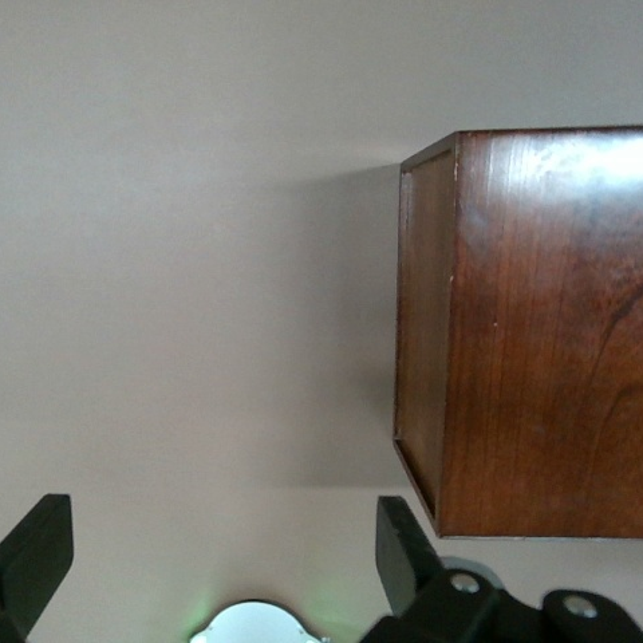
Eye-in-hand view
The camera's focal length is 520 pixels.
* **L/R offset from the gripper to the block at pixel 539,374:** right by 10 inches
* **forward gap from the fingertips along the gripper's pointing direction to the block at pixel 539,374:** 10 inches
